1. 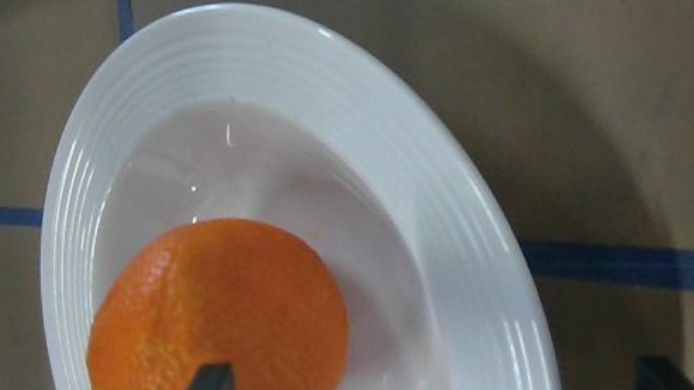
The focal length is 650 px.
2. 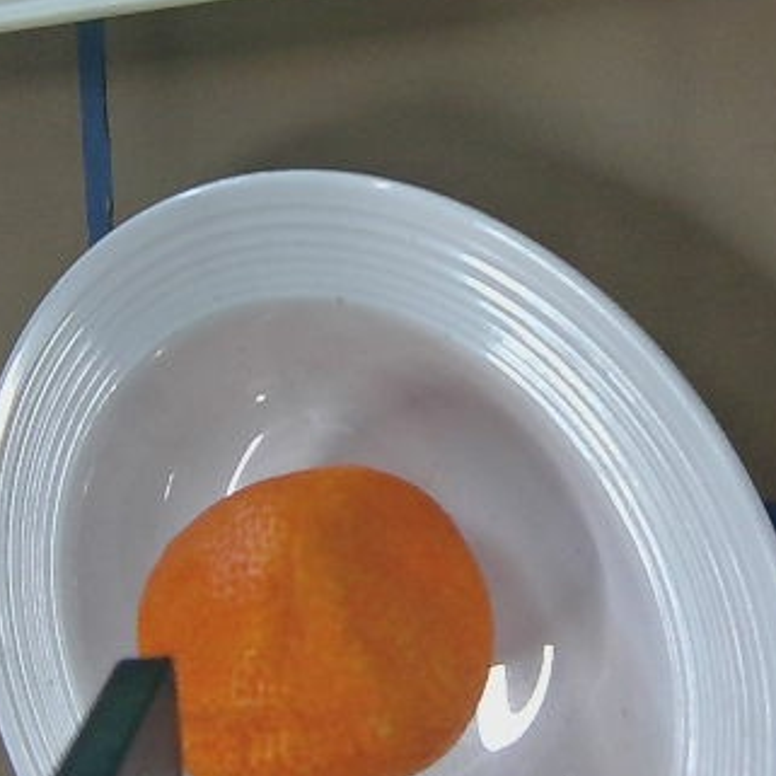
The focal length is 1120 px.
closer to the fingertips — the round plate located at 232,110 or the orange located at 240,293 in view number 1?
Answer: orange
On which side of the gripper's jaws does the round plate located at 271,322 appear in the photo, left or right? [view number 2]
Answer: left
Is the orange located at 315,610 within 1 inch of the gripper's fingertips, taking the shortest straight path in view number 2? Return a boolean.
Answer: false
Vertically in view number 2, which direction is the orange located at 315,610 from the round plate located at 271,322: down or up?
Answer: down
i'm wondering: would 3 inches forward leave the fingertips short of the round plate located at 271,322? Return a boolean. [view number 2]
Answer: true
